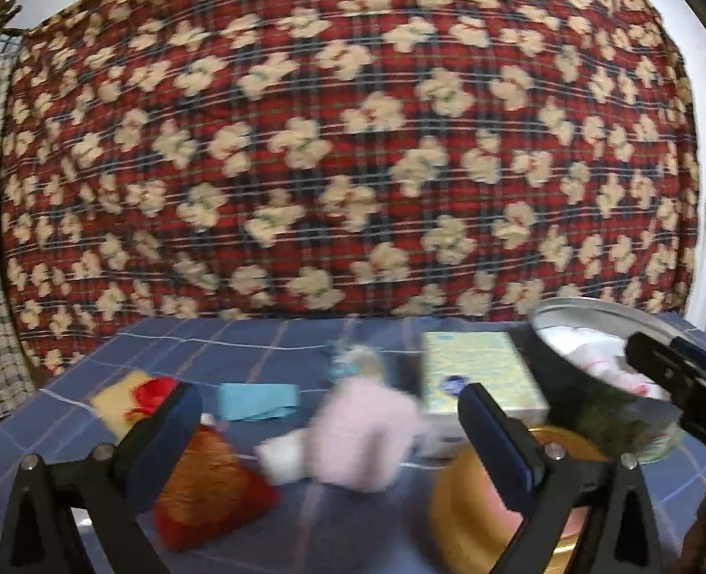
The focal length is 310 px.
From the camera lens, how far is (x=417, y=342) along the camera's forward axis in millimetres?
396

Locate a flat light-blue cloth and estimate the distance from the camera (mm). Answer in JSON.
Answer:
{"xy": [256, 401], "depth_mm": 259}

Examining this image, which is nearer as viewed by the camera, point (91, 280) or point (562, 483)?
point (562, 483)

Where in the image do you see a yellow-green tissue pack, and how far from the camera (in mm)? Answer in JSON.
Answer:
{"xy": [479, 373], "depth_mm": 226}

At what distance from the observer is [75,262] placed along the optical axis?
45.1 centimetres

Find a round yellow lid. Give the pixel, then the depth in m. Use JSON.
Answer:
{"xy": [484, 517], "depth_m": 0.107}

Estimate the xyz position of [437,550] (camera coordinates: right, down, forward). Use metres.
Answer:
(0.054, 0.152, 0.126)

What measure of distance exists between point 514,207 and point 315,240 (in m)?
0.30

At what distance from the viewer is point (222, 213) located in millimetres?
400

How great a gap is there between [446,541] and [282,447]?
124 millimetres

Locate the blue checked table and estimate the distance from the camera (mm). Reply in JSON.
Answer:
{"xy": [256, 352], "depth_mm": 371}

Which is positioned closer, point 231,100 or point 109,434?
point 109,434

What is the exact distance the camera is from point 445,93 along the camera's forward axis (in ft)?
1.13

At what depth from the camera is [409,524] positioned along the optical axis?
5.84 inches

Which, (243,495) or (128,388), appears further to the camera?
(128,388)

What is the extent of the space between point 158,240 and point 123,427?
1.085ft

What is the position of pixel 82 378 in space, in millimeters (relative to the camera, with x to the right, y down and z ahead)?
(-344, 115, 268)

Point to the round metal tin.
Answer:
(585, 402)

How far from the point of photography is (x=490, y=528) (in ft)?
0.33

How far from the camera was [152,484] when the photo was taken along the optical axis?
0.196ft

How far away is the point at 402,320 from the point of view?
45.4 cm

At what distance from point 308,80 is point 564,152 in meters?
0.40
